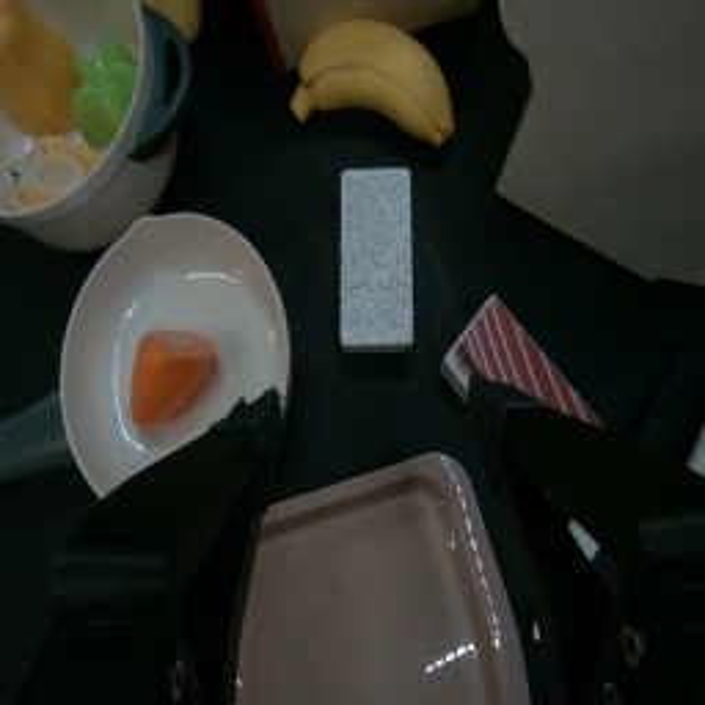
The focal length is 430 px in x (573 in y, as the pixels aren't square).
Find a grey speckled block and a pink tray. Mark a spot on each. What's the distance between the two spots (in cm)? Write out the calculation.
Grey speckled block: at (375, 257), depth ≈ 19.7 cm
Pink tray: at (384, 593), depth ≈ 18.6 cm
Difference in the image plane ≈ 11.0 cm
Depth difference = 19.7 − 18.6 = 1.1 cm
Distance = √(difference in the image plane² + depth difference²) = √(11.0² + 1.1²) = 11.1 cm
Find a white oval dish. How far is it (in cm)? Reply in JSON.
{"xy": [238, 279], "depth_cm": 20.5}
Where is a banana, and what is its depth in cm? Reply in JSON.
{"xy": [375, 75], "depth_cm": 20.0}
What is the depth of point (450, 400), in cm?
20.0
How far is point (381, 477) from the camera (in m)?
0.19
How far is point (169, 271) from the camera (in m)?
0.20
